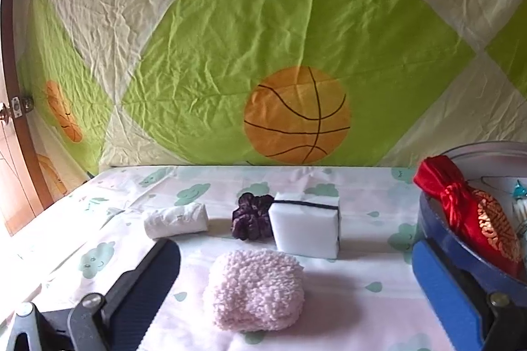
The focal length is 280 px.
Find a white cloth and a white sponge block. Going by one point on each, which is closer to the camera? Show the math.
White cloth: at (165, 222), depth ≈ 28.3 cm
White sponge block: at (304, 222), depth ≈ 23.1 cm
Comparison: 23.1 < 28.3
Answer: white sponge block
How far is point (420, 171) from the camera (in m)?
0.198
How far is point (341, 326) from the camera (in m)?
0.176
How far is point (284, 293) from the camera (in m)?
0.179
